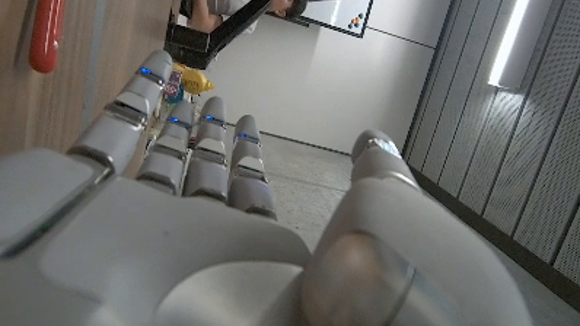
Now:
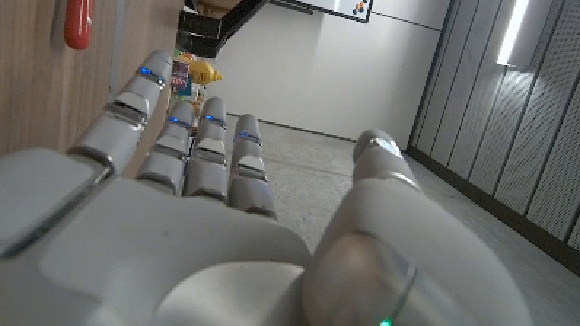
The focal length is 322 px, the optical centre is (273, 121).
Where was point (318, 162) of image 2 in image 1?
[309, 174]
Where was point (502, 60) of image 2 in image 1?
[493, 81]
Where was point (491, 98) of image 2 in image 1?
[482, 119]
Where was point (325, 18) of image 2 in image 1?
[321, 31]
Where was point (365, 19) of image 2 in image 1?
[360, 34]
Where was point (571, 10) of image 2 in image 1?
[561, 35]
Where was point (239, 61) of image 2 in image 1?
[232, 73]
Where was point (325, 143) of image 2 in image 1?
[318, 155]
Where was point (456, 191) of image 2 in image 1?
[446, 208]
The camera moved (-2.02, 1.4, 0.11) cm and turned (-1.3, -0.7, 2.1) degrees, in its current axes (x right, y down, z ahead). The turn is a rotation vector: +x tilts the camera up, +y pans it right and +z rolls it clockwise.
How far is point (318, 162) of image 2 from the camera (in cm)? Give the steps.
Match in image 1: (309, 174)
Lens distortion: small
Corrected for the turn = (309, 174) rotated by (1.3, 0.7, -2.1) degrees = (315, 165)
Shift in x = 315 - 318 = -3 px, too small to triangulate
Depth by eye: about 181.0 cm
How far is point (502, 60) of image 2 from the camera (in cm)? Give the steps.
Match in image 1: (493, 81)
Lens distortion: small
Corrected for the turn = (493, 81) rotated by (1.3, 0.7, -2.1) degrees = (498, 65)
Shift in y = 65 - 60 = 5 px, too small to triangulate
Depth by eye: about 165.7 cm
